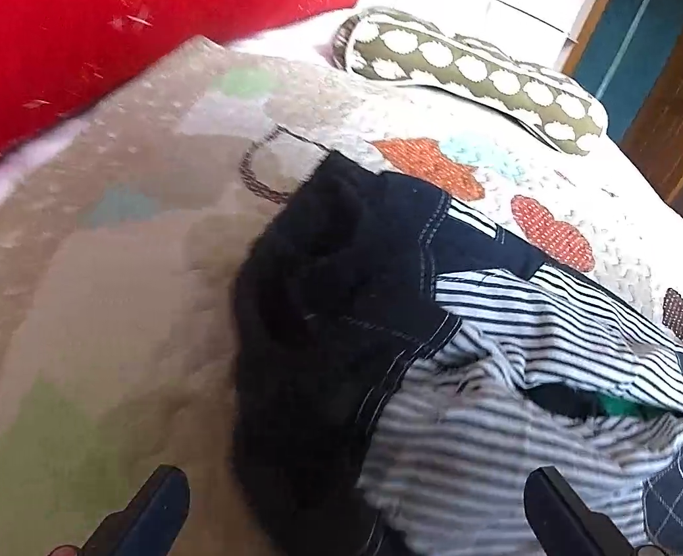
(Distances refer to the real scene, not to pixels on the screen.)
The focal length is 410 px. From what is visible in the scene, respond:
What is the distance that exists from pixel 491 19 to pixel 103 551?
7.117 feet

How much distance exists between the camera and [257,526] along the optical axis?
12.0 cm

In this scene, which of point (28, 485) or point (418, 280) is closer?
point (28, 485)

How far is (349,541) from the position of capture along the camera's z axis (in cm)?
10.2

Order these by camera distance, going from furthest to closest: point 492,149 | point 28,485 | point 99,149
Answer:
point 492,149
point 99,149
point 28,485

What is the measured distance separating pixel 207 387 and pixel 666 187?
9.298 ft

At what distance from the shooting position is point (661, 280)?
0.33 meters

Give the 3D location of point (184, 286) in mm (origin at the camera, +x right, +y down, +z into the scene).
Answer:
(-76, 2, 187)

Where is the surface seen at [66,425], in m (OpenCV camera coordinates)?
(-0.110, 0.052, 0.126)

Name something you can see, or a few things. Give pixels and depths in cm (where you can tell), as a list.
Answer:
- red bolster (31, 41)
- pants (466, 410): 13.4 cm
- green dotted pillow (466, 74): 49.0 cm
- dark waistband (334, 317): 15.3 cm
- quilt (110, 317): 16.4 cm

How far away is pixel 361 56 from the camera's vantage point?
1.640ft

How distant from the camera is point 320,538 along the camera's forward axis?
10.0cm

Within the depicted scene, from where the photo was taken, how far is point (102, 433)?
12.8 centimetres

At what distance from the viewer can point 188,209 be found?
0.759ft

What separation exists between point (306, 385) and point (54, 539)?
111 millimetres

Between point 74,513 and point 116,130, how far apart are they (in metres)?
0.30

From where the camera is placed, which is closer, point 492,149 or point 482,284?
point 482,284

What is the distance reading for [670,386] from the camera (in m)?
0.18
